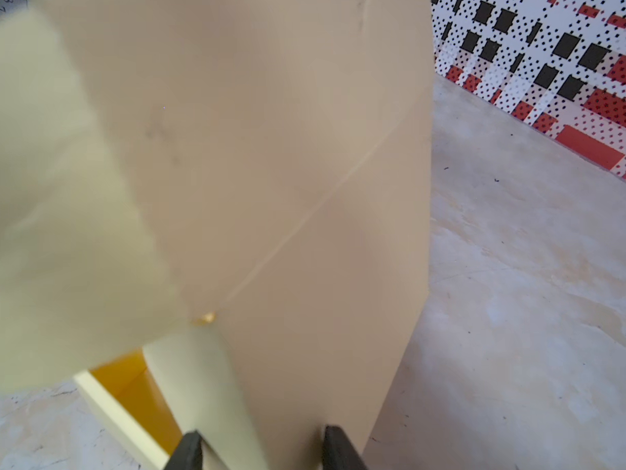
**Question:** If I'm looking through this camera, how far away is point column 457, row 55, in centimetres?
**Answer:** 56.4

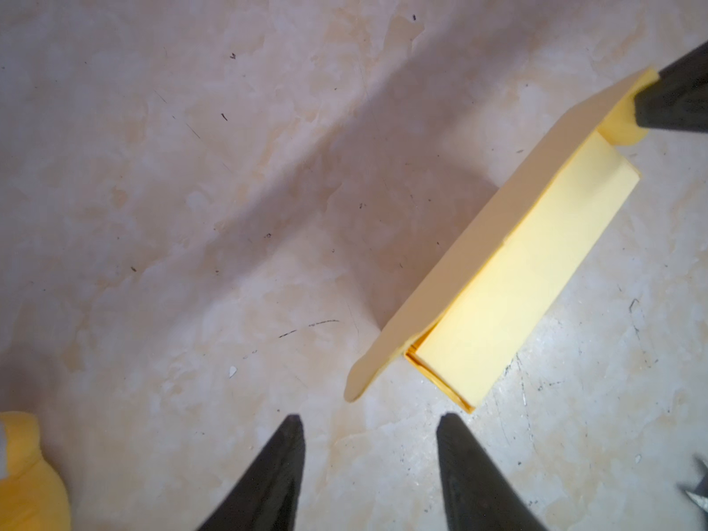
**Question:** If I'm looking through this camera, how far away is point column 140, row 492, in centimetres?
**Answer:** 22.6

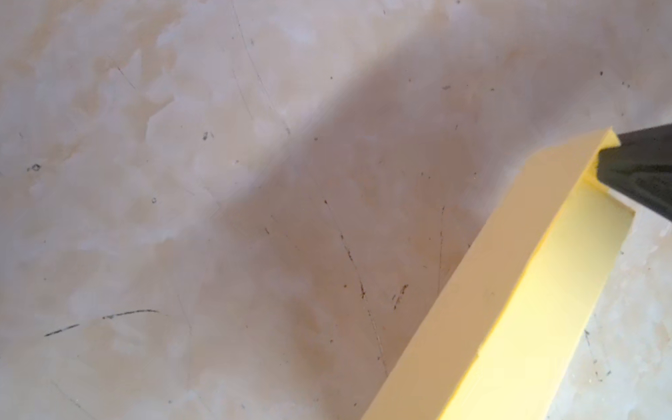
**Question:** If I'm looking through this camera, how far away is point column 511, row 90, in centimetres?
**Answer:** 30.4

